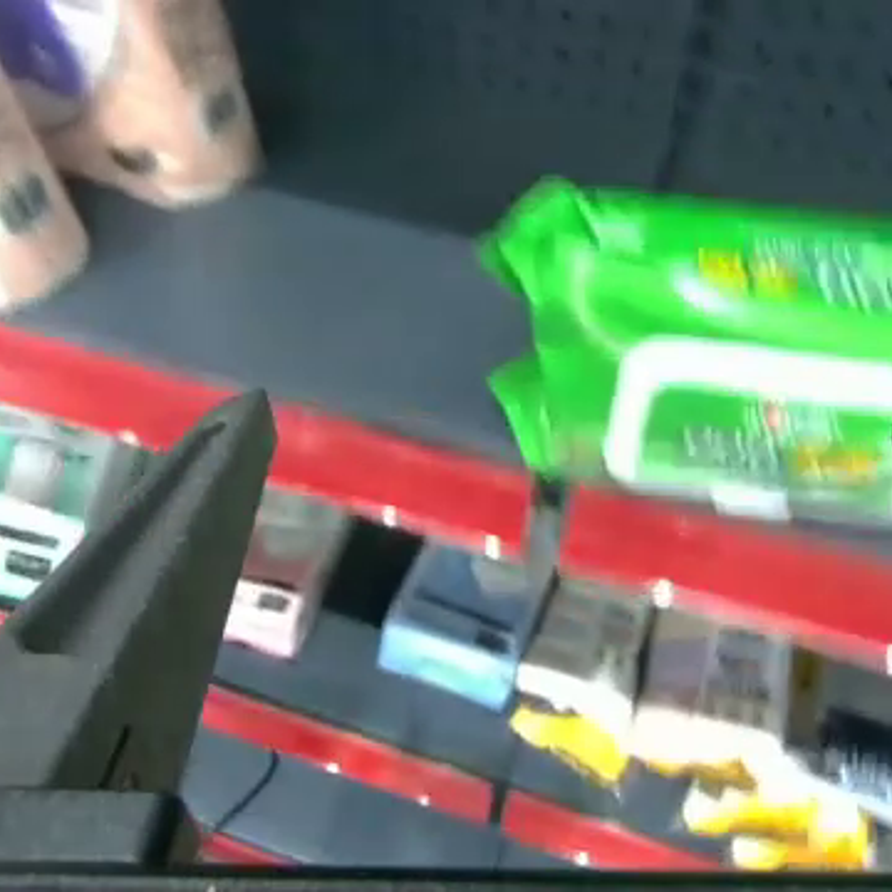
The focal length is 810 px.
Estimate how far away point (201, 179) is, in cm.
43.4
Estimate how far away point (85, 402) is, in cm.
38.2
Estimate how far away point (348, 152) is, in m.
0.491
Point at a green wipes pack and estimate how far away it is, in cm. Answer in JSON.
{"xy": [744, 325], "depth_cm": 25.8}
